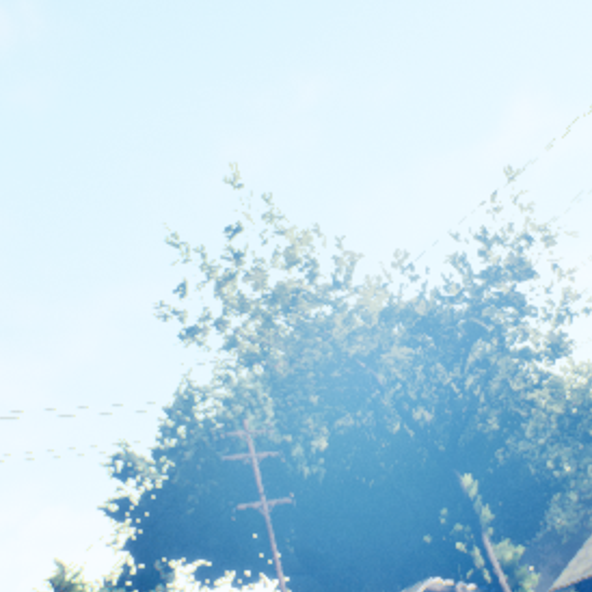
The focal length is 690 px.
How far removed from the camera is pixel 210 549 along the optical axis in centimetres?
6626

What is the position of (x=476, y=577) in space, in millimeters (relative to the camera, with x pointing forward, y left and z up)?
(58204, -16057, -24736)

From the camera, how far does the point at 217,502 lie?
68.7 m

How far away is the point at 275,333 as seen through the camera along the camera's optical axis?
4389 cm

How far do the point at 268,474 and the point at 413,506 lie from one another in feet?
47.6

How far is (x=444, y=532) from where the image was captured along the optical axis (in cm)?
6145

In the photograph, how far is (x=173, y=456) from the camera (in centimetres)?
7491

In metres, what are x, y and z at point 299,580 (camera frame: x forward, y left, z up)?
(79.37, -1.15, -32.33)

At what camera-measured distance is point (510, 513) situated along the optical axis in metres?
69.3

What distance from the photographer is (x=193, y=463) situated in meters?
72.9

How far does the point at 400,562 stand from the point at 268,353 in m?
32.1

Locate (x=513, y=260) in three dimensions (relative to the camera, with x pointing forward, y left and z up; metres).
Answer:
(40.45, -13.46, 2.09)

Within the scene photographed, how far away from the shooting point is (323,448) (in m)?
59.6

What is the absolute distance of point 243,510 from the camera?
69180 mm
